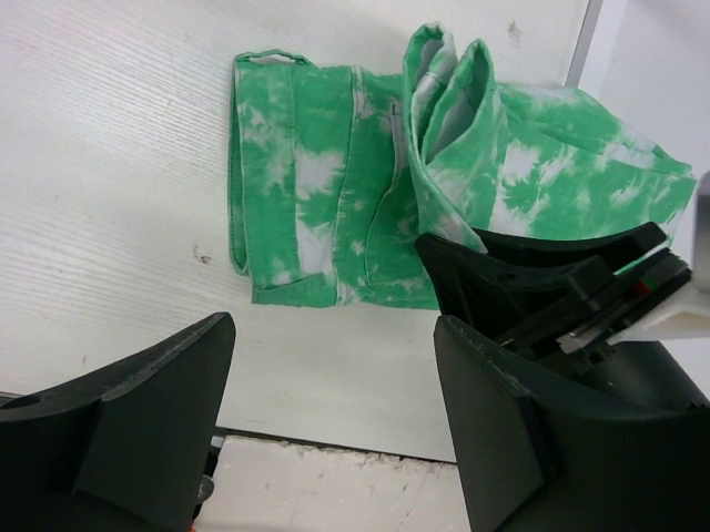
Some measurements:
Could you work out the distance between the trousers at (317, 188) and the point at (330, 222)?
Answer: Best guess: 0.028 m.
Determine the distance from the point at (572, 218) to the point at (504, 313).
Answer: About 0.273 m, straight-line.
How far does the point at (645, 274) sit from the point at (193, 378)?
Answer: The distance is about 0.171 m.
Looking at this photo, what's the depth of the point at (624, 346)?
Answer: Approximately 0.177 m.
From where the camera is, is the point at (350, 67) the more distant one compared to the point at (572, 218)?
Answer: no
Estimate how far from the lens the trousers at (317, 188) is.
Answer: I'd estimate 0.333 m.
Depth to the point at (504, 313), please.
Answer: Estimated at 0.216 m.
Measure how far the point at (624, 346) and the point at (350, 67) are from each other.
Answer: Just about 0.280 m.
